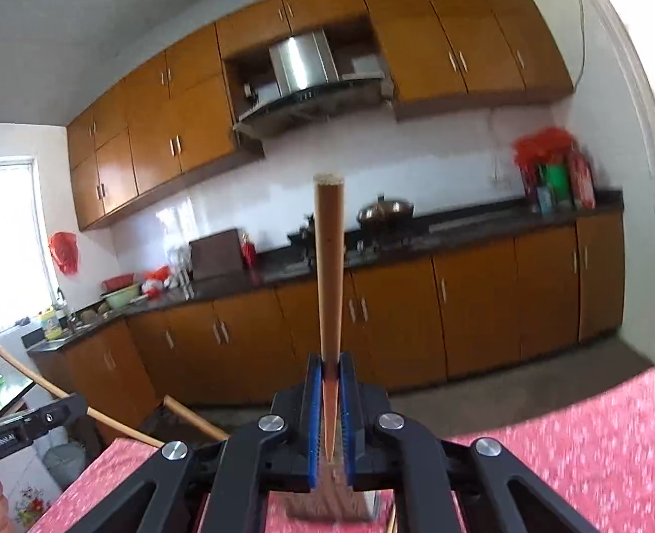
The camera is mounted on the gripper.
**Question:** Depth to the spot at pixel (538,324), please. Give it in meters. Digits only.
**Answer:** 1.34

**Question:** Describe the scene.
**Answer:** This is a kitchen with brown wooden cabinets above and below a dark countertop, with a range hood over the cooking area. A lidded pot, bowls and bags sit on the counter. In the foreground, black gripper jaws hold a wooden stick over a pink patterned surface.

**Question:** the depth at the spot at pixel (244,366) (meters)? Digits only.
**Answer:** 1.67

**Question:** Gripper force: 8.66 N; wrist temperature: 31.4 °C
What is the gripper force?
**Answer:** The gripper force is 8.66 N.

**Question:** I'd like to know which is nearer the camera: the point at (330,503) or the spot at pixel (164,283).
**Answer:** point at (330,503)

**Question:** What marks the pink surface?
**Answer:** Small, pale, irregular flecks.

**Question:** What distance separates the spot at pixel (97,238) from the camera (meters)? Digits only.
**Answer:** 2.22

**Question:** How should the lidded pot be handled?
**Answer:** Keep it level and the lid on.

